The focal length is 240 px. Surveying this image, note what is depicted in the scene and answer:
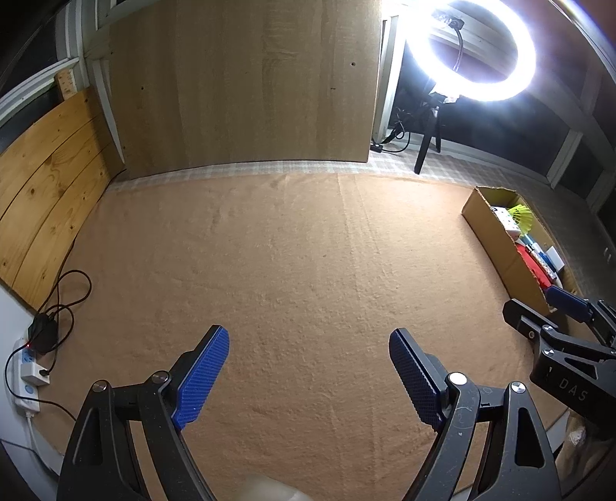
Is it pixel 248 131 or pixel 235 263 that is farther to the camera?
pixel 248 131

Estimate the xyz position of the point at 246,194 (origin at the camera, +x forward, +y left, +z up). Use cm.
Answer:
(40.8, 11.2, 11.9)

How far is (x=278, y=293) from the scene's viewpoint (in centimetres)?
30.9

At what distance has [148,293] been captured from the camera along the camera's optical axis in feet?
0.936

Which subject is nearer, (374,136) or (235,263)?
(235,263)

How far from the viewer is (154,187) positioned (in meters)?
0.423

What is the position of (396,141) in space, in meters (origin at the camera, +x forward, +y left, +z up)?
(0.561, -0.243, 0.324)

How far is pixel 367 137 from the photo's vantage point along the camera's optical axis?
0.448 meters

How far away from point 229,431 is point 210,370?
187 millimetres

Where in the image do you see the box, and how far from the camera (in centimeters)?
(497, 247), 31.9 centimeters

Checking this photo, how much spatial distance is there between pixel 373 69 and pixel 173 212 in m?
0.474

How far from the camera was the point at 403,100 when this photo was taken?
46.4 centimetres

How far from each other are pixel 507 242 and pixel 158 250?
0.580 metres

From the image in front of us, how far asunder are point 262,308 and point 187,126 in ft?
1.334

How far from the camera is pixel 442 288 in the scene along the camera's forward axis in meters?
0.305

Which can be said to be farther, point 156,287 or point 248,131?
point 248,131

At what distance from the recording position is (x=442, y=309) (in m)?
0.285

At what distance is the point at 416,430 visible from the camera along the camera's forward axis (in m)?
0.194
